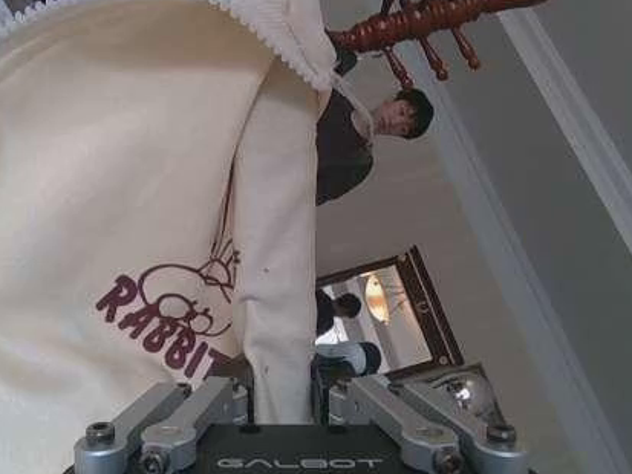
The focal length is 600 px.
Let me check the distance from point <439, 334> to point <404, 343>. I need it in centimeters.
approx 20.9 centimeters

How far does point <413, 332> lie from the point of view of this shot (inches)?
Somewhere near 141.9 inches.

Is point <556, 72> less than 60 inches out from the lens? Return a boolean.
false

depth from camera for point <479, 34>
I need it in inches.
Around 138.9 inches.

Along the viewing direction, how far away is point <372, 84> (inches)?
I'd estimate 169.9 inches.

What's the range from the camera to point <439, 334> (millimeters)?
It's 3580 millimeters away.

